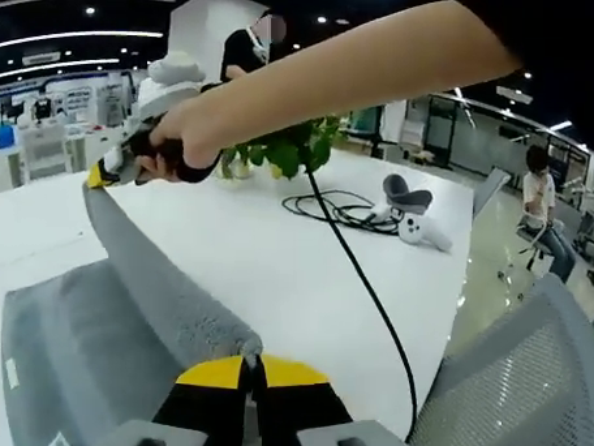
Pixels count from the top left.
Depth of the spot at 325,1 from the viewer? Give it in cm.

Its depth is about 300.6 centimeters.

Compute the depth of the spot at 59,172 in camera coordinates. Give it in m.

Roughly 1.803 meters.

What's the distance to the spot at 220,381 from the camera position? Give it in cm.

Maybe 8.0 centimeters.

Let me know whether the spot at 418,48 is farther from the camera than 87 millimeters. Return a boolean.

True

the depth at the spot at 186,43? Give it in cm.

Roughly 289.8 centimeters.

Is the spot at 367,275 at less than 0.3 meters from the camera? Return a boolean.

False

